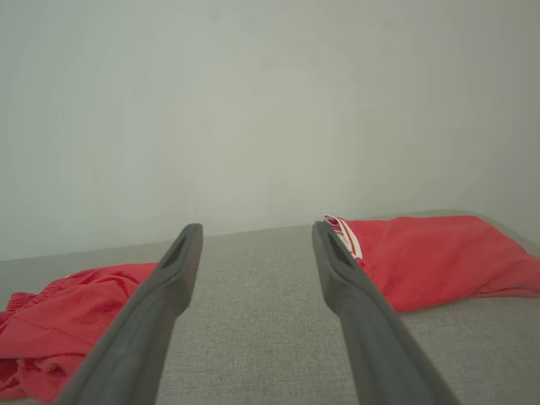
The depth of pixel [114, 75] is 57.7 centimeters.
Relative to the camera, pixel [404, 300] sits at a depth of 25.3 centimeters.
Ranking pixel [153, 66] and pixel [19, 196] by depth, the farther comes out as pixel [19, 196].
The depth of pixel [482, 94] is 56.0 centimeters.
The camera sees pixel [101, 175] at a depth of 63.7 centimeters.
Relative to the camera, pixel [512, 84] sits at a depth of 55.1 centimeters.
